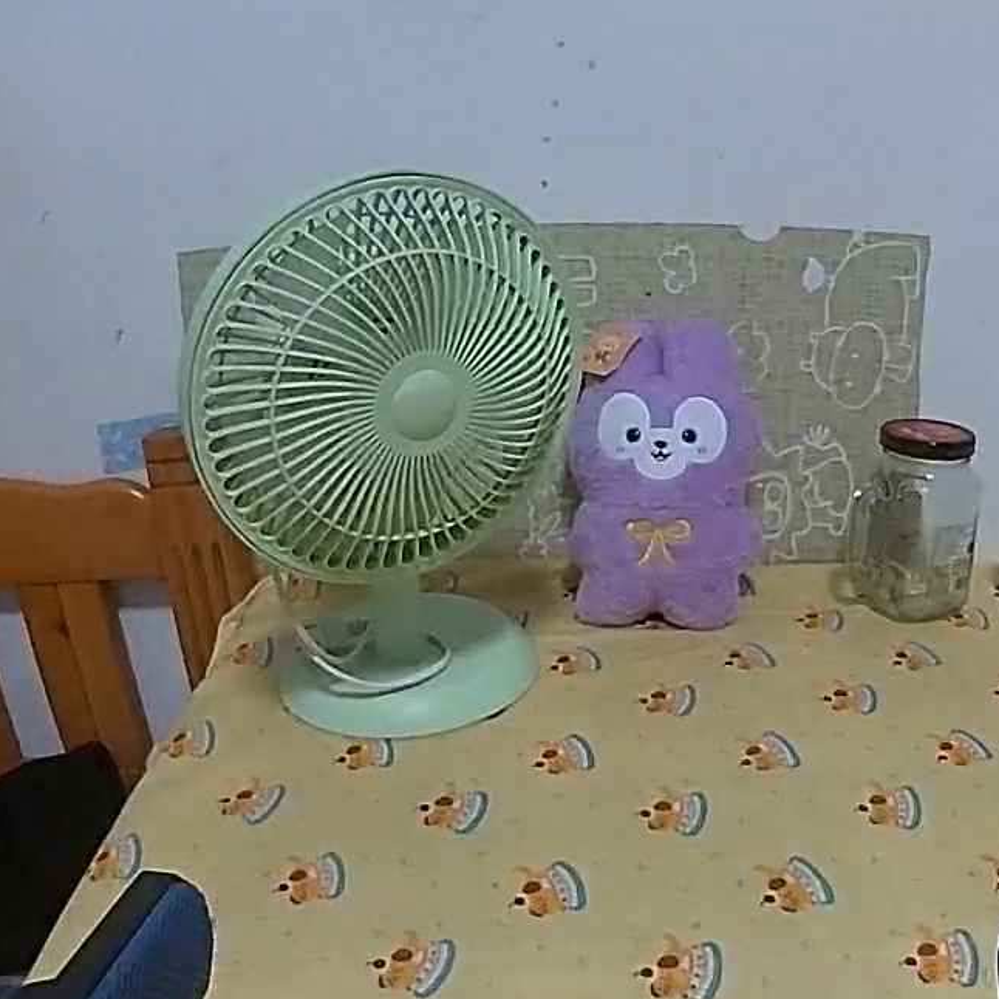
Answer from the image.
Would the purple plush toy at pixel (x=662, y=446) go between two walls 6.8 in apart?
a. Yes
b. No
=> a.
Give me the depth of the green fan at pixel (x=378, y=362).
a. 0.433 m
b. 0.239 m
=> a.
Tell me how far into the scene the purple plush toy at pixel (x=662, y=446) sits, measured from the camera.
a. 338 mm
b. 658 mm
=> b.
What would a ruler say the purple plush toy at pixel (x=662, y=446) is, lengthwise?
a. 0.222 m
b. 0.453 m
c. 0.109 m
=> a.
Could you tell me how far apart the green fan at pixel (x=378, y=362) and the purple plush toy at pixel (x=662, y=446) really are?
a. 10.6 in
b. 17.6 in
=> a.
